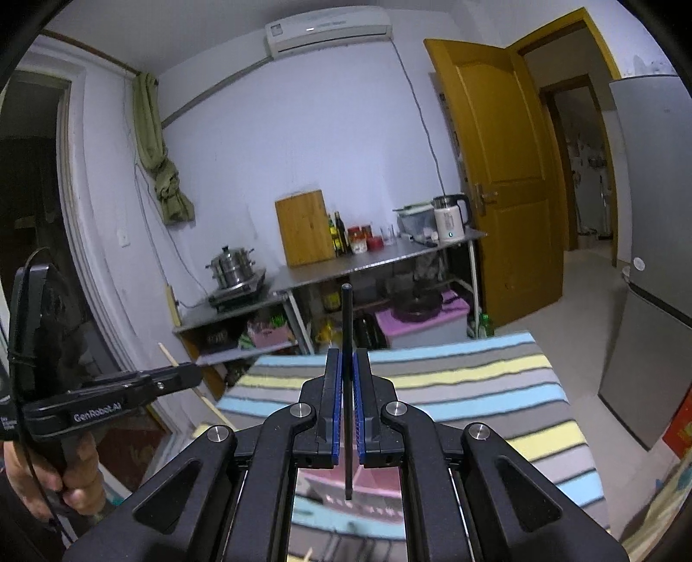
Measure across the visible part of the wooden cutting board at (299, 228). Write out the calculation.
True span ≈ 30.8 cm
Edges: (280, 233), (327, 223)
Span in the image = √((327 - 280)² + (233 - 223)²) = 48 px
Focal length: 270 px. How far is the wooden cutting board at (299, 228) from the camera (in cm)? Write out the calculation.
Distance = focal length × true span / span in the image = 270 × 30.8 / 48 = 173.2 cm
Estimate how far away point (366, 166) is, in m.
1.565
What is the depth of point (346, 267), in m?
1.355
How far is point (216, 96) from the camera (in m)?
1.310
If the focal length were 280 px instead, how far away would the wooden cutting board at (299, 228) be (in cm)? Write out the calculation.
Distance = focal length × true span / span in the image = 280 × 30.8 / 48 = 179.7 cm
